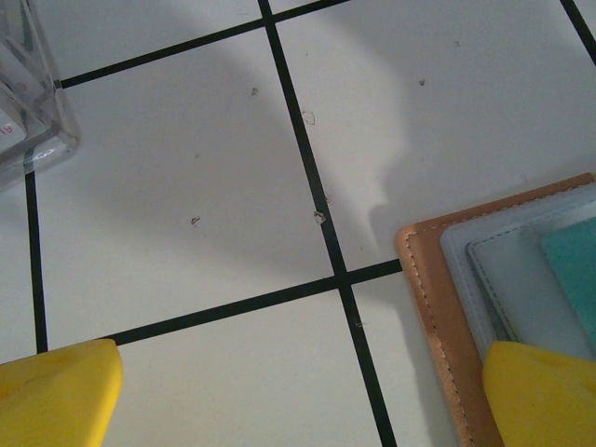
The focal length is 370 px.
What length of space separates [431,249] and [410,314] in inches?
0.80

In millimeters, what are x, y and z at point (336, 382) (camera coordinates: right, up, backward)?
(12, -45, -106)

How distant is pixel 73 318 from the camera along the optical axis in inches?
4.71

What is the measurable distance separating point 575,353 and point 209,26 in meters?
0.158

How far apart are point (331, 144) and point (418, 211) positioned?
0.117 feet

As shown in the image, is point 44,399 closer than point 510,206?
Yes

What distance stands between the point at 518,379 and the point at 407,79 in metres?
0.096

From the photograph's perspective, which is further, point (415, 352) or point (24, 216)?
point (24, 216)

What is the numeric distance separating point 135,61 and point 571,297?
0.163 meters

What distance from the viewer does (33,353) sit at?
0.389 ft

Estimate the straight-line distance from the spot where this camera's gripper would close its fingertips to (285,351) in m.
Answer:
0.017

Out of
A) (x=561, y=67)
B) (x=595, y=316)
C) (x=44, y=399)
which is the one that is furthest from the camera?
(x=561, y=67)

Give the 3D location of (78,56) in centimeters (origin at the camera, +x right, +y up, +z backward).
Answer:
(-8.6, 6.7, -14.4)

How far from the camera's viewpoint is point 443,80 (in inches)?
4.86

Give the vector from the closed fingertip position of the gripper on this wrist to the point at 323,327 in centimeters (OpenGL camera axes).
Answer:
(0.7, 0.4, -1.6)

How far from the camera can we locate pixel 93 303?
12.0cm

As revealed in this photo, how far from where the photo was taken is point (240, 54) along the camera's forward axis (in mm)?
135

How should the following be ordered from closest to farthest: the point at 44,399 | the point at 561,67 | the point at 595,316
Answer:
the point at 44,399, the point at 595,316, the point at 561,67

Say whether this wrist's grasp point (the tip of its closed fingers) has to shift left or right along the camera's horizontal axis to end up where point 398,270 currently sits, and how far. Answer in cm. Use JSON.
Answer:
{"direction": "right", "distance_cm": 2.9}

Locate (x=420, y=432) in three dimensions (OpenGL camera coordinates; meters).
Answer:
(0.034, -0.057, -0.100)

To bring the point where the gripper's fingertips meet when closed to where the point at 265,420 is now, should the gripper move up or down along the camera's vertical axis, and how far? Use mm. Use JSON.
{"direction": "down", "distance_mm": 22}

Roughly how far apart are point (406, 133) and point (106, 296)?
11.2cm

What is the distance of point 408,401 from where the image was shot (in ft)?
0.335

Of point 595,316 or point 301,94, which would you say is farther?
point 301,94

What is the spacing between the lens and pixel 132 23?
14.5 cm

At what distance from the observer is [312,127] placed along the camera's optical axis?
0.411ft

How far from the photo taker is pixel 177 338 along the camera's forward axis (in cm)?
11.4
